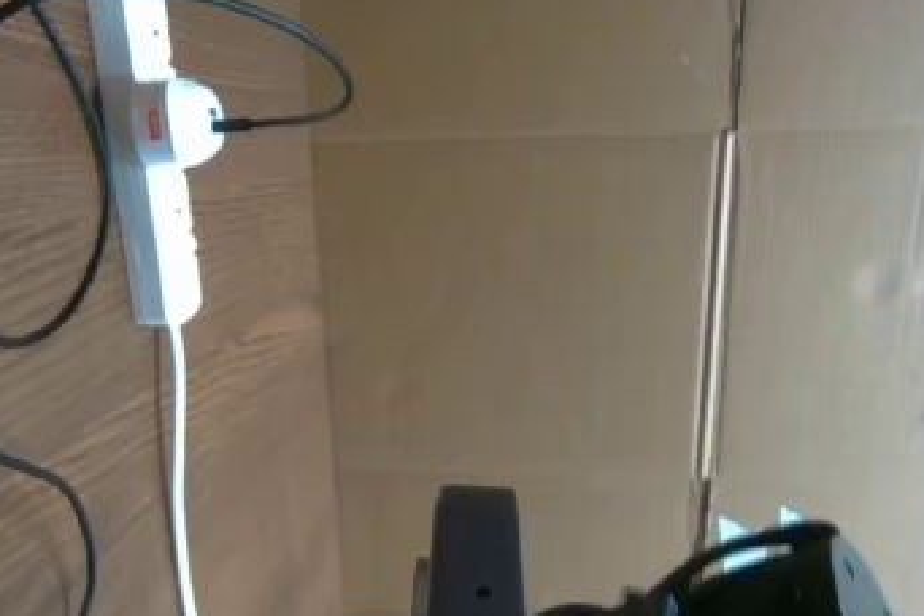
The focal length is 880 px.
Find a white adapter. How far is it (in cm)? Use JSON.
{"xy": [155, 106], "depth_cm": 51.1}
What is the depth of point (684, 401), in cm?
98.2
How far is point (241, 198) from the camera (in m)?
0.75
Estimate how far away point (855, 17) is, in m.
0.84
